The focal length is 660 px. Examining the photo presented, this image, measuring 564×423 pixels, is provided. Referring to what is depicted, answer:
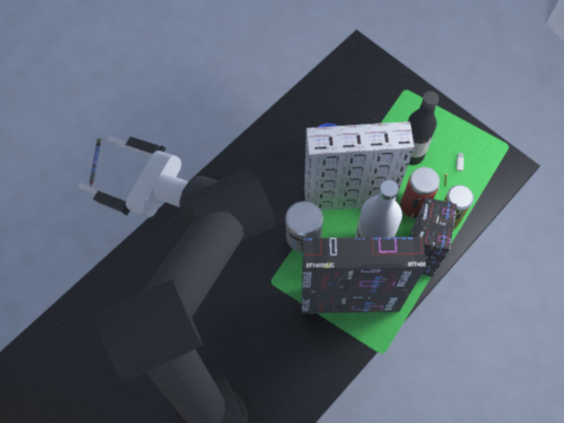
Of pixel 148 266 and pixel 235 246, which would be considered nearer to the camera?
pixel 235 246

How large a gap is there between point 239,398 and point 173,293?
0.51 meters

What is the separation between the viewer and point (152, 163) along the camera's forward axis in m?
1.06

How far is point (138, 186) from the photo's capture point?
1.05m

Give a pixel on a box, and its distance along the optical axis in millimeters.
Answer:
[359,273], 1095 millimeters

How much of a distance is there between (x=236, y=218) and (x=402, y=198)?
1.859 feet

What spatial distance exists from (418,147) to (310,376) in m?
0.52

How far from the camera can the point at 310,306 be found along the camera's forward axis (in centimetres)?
128.9

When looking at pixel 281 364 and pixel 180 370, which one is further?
pixel 281 364

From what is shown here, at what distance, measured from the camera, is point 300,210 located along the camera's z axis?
4.301ft

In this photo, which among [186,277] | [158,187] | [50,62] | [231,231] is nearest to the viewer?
[186,277]

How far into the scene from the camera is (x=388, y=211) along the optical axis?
1170 millimetres

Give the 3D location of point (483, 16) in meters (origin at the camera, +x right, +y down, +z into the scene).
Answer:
(0.791, -0.767, 2.564)

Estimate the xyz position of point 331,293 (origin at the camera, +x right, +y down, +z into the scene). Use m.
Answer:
(0.091, 0.151, 1.208)

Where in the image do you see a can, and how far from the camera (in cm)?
[303,224], 129.9 cm

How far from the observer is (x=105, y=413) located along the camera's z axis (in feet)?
4.19

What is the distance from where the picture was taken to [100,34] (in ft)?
8.38

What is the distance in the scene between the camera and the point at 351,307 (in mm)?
1298

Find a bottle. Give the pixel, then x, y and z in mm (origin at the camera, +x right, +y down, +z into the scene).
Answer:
(380, 213), at (176, 4, 1176)

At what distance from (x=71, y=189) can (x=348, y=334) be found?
4.397 ft
